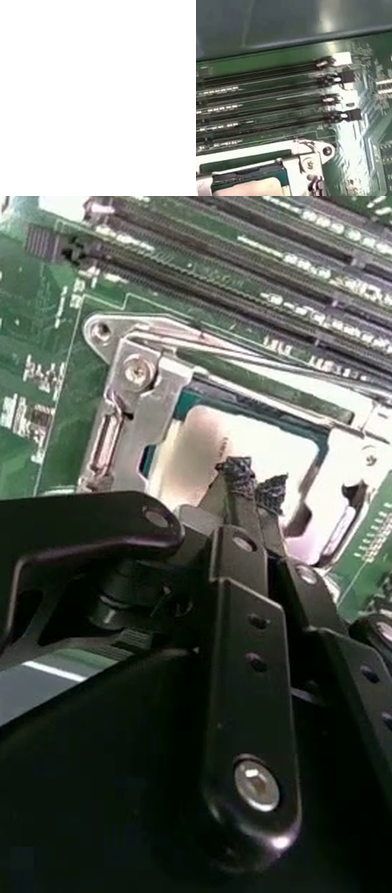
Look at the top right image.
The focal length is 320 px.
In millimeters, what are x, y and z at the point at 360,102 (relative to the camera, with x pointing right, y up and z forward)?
(38, -2, 195)

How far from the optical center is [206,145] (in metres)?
0.174

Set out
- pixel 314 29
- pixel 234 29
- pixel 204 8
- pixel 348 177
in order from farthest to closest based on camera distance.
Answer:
pixel 348 177 → pixel 314 29 → pixel 234 29 → pixel 204 8

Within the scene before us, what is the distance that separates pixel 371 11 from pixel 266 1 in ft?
0.207

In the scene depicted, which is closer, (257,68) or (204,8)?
(204,8)

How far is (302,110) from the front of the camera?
0.608 ft

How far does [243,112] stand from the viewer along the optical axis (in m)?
0.178

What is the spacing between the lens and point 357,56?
19.6 cm

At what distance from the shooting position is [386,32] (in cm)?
19.9

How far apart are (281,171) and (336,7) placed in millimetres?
93

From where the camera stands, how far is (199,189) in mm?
165

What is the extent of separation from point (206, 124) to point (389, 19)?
11.4 cm

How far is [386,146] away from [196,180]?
112 millimetres

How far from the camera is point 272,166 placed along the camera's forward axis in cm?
17.8

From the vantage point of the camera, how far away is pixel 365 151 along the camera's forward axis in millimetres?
194

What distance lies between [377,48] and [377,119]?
1.66 inches

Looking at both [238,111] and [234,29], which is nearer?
[234,29]

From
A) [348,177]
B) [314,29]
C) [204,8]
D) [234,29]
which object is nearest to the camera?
[204,8]

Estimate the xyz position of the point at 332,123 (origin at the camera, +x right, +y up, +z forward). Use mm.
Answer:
(22, -15, 190)

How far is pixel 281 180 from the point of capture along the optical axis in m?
0.177

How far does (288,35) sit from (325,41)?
30 mm

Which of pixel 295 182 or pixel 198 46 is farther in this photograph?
pixel 295 182

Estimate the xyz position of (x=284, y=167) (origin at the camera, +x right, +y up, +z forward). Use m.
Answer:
(-0.006, -0.039, 0.178)
